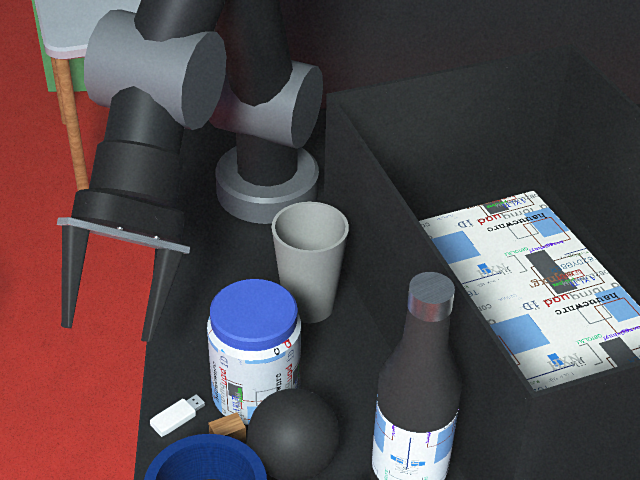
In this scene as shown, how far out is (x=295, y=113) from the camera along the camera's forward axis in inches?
39.71

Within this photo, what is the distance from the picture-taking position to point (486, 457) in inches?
32.01

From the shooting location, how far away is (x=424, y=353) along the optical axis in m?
0.722

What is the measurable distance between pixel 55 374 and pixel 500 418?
60.48 inches

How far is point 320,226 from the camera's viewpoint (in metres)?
0.979

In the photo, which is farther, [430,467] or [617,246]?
[617,246]

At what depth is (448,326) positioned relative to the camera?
0.717 m

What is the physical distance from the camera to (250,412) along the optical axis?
88.5 centimetres

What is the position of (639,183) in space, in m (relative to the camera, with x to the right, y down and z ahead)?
(0.296, -0.052, 0.986)

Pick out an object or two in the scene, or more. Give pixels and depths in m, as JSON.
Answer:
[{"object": "bottle", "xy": [419, 389], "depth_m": 0.735}, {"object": "jar", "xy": [252, 345], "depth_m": 0.834}]

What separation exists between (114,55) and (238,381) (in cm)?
28.0

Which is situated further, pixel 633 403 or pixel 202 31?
pixel 202 31

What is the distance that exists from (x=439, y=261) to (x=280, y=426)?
0.176m

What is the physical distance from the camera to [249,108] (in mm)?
1015

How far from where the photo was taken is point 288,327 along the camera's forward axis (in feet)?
2.764

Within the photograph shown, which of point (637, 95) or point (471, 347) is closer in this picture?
point (471, 347)

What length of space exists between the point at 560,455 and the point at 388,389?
0.140 metres

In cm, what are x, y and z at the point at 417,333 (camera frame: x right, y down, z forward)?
(6.5, 6.3, 71.3)
